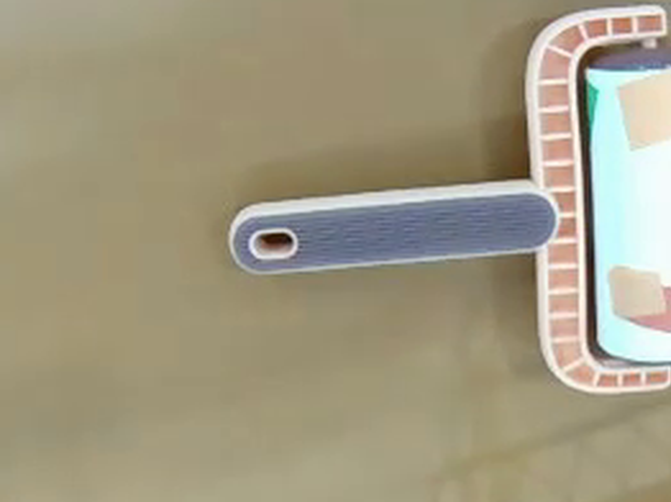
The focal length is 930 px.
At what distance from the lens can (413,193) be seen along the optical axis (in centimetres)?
31.4

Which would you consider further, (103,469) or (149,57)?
(103,469)

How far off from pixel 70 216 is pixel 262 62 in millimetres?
90

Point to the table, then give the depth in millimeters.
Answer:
[24,52], 318 millimeters

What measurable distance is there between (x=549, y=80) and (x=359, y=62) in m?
0.065

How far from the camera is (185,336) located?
34.6 centimetres

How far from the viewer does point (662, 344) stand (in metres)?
0.310

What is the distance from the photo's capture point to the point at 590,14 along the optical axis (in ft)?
0.989

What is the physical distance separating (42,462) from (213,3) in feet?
0.637

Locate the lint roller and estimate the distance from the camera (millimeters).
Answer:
[592,213], 315 millimeters

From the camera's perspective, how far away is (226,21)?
0.315 metres

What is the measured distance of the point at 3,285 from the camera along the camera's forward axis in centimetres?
34.2

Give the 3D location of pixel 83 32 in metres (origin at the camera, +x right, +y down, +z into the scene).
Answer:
(-0.089, -0.078, 0.316)

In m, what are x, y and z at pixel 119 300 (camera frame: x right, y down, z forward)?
(-0.081, 0.018, 0.343)

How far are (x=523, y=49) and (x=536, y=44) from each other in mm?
10

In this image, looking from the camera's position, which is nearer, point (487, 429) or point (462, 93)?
point (462, 93)

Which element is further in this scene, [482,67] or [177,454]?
[177,454]

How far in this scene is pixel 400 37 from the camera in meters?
0.316

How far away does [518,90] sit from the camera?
320 millimetres
